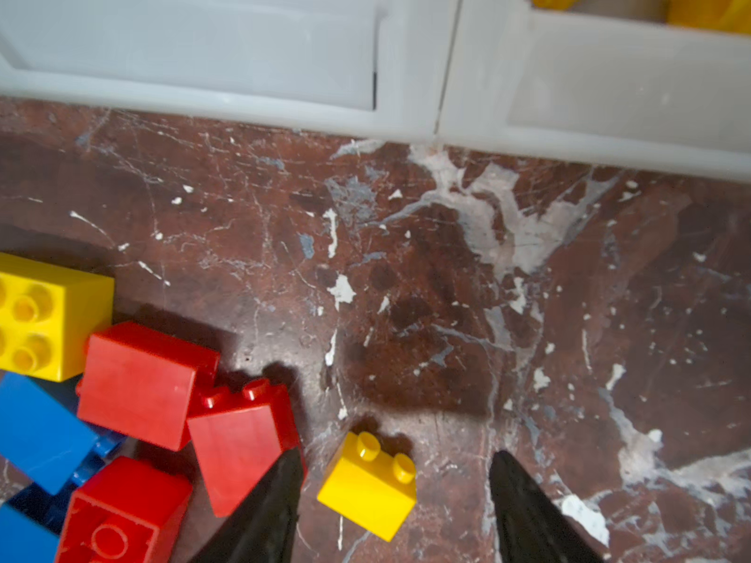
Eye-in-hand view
Prompt: Left or right of the gripper: the yellow six-stud brick seen at (16, 317)?
Response: Left

Prompt: How far is the small yellow two-stud brick seen at (367, 487) from the end effector fingertips? Round it.
Response: 3 centimetres

Prompt: How far do you have to raise or lower the gripper, in its own frame, to point straight at the yellow six-stud brick seen at (16, 317)? Round it.
Response: Up 3 centimetres

